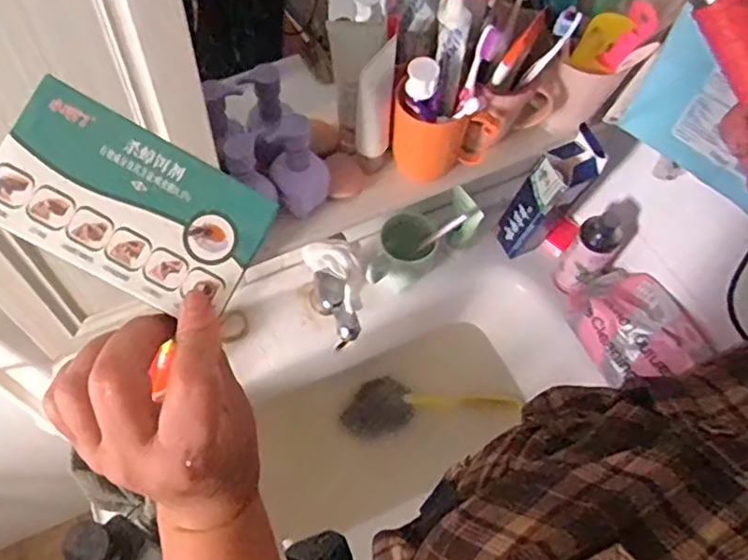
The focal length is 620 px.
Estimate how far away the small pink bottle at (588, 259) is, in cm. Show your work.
Edges: (611, 221), (563, 293)
Real span ≈ 11.7 cm
Span in the image = sqrt((611 - 563)^2 + (293 - 221)^2) = 87 px
Depth = focal length * real span / span in the image = 620 * 11.7 / 87 = 83.4 cm
